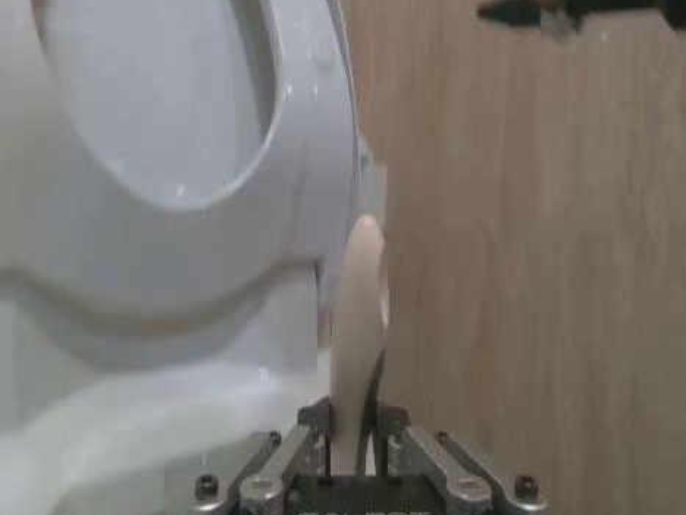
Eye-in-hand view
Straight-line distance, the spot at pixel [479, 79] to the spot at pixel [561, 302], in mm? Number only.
269
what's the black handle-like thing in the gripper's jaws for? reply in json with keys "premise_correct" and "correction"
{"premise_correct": false, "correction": "the handle-like thing in the jaws is pale cream, not black, and it's not clear what it's for"}
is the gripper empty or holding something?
it's holding something between its jaws.
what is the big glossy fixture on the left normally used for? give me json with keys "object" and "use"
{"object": "toilet", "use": "sitting on to relieve yourself and flushing away waste"}
